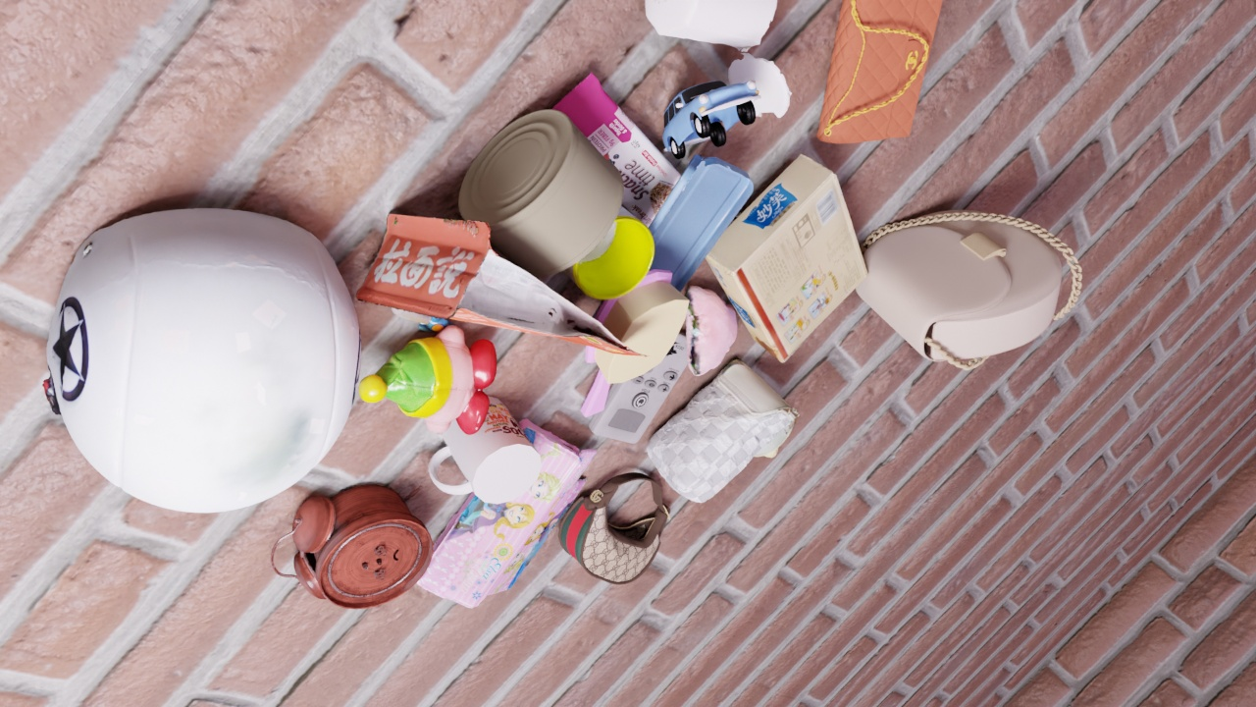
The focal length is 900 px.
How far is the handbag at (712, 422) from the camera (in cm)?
110.6
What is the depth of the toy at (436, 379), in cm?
85.1
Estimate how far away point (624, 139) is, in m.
0.86
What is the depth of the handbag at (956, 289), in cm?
109.2
